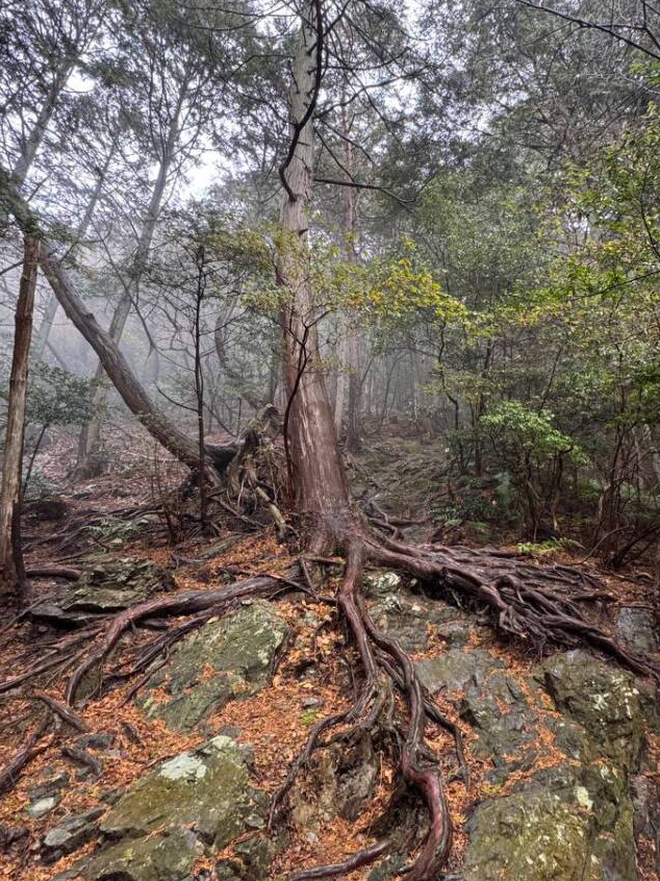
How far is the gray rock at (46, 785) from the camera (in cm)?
290.4
